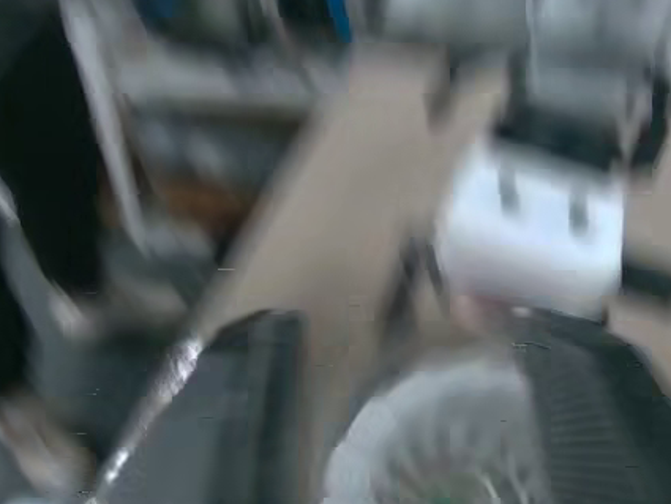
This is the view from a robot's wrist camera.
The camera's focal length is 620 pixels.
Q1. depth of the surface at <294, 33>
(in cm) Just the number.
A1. 26.5

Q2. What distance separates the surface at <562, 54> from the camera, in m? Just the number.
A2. 0.194

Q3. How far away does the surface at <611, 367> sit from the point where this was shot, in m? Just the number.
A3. 0.071

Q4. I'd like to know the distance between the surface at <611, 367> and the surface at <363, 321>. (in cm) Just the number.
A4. 23.1

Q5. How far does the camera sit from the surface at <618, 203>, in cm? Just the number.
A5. 17.9

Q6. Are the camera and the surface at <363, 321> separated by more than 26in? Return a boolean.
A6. false

